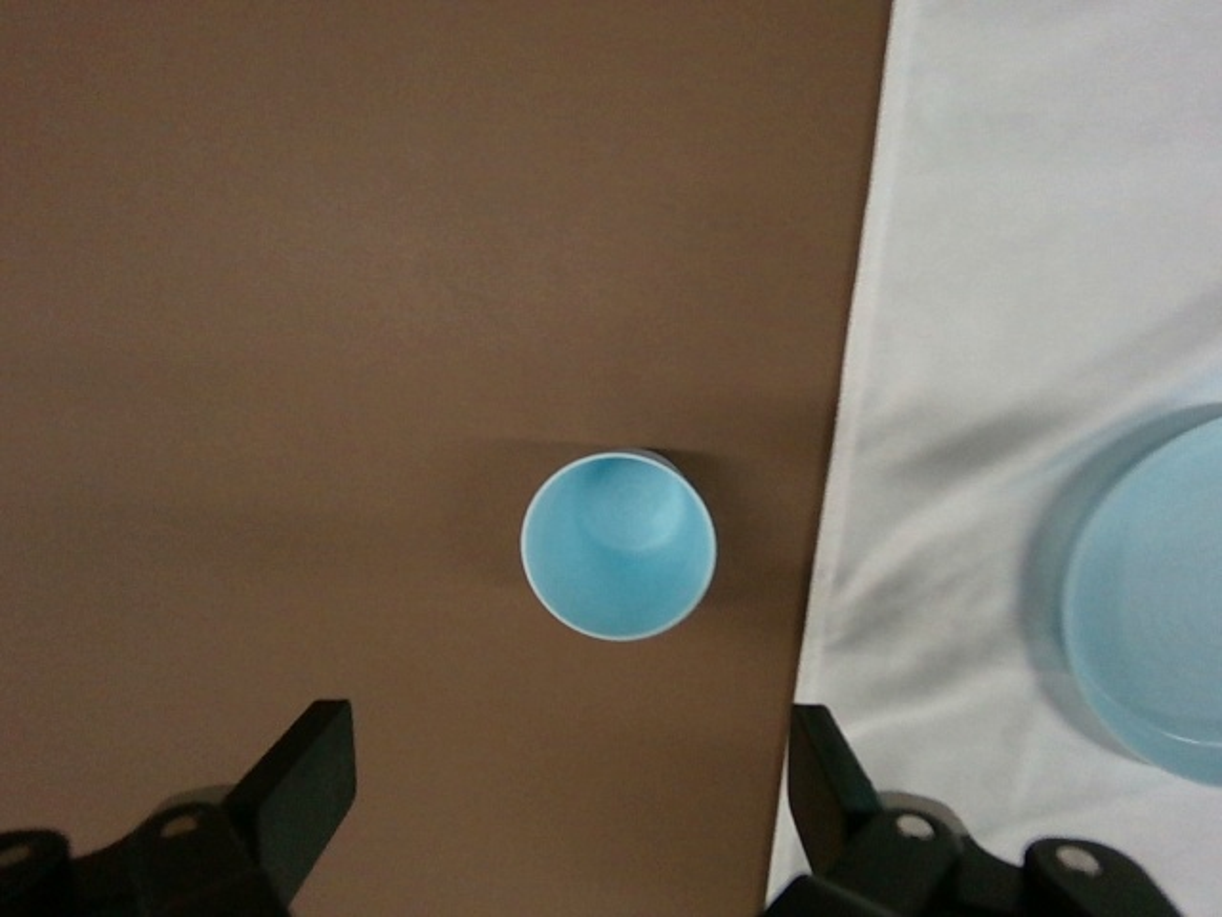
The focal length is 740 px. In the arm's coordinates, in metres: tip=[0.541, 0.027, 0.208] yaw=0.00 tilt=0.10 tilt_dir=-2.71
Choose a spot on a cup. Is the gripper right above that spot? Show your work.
Cup: pixel (617, 530)
Where the gripper would land: (635, 535)
Offset right in the picture ≈ -0.009 m
Offset up in the picture ≈ 0.003 m
Picture right, in the arm's axes = (cos(yaw), sin(yaw)) = (cos(0.00), sin(0.00)) = (1.000, 0.000)
Picture up, in the arm's axes = (-sin(yaw), cos(yaw)) = (0.000, 1.000)
Move = offset right × picture right + offset up × picture up = -0.009 × (1.000, 0.000) + 0.003 × (0.000, 1.000) = (-0.009, 0.003) m
Target = tip + move = (0.541, 0.027) + (-0.009, 0.003) = (0.532, 0.030) m
Distance to move = √((-0.009)² + 0.003²) = 0.009 m
Lined up (within 0.02 m)? 0.009 < 0.02, so yes
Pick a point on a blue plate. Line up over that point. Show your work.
Blue plate: pixel (1142, 577)
Where the gripper would land: (635, 535)
Offset right in the picture ≈ 0.243 m
Offset up in the picture ≈ -0.020 m
Picture right, in the arm's axes = (cos(yaw), sin(yaw)) = (cos(0.00), sin(0.00)) = (1.000, 0.000)
Picture up, in the arm's axes = (-sin(yaw), cos(yaw)) = (0.000, 1.000)
Move = offset right × picture right + offset up × picture up = 0.243 × (1.000, 0.000) + (-0.020) × (0.000, 1.000) = (0.243, -0.020) m
Target = tip + move = (0.541, 0.027) + (0.243, -0.020) = (0.784, 0.007) m
Distance to move = √(0.243² + (-0.020)²) = 0.244 m
Lined up already (within 0.02 m)? 0.244 ≥ 0.02, so no
